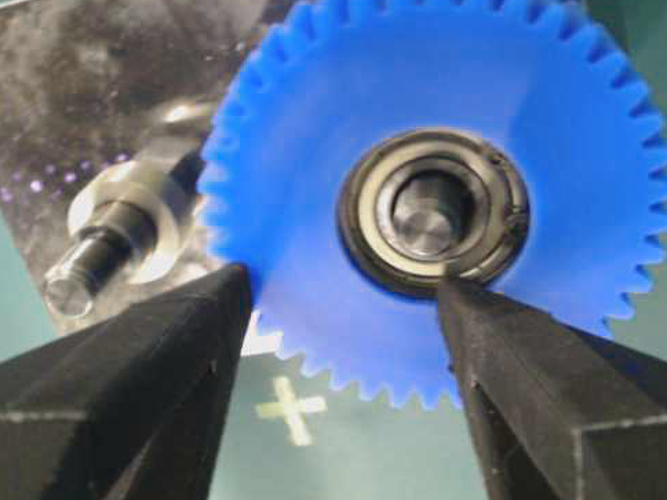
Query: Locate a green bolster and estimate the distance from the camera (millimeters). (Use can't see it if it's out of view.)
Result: can't see it
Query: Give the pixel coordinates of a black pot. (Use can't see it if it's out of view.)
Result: can't see it
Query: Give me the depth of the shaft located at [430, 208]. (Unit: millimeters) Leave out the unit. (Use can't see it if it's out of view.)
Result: 158
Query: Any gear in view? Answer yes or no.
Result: Yes
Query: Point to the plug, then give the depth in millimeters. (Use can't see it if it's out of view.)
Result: can't see it
